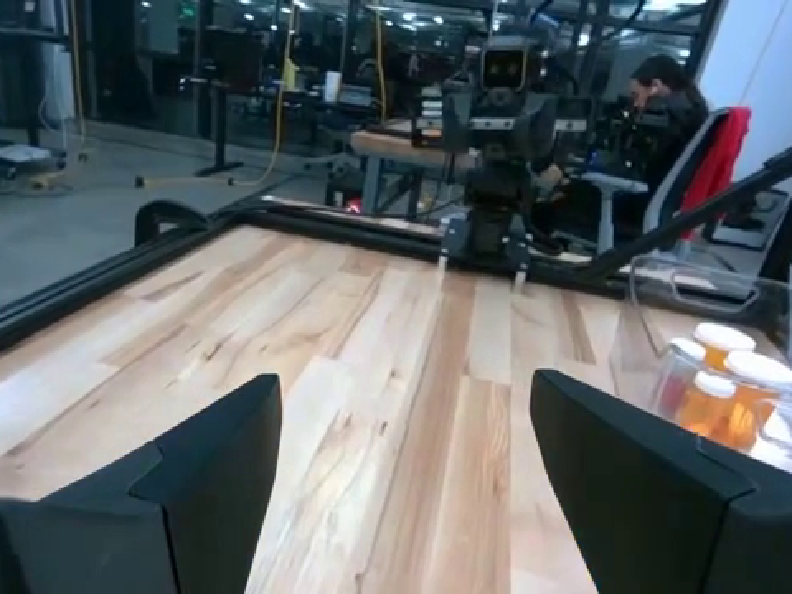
| the small cap at (718,386) along-axis offset from fingertips (inches) | 10 |
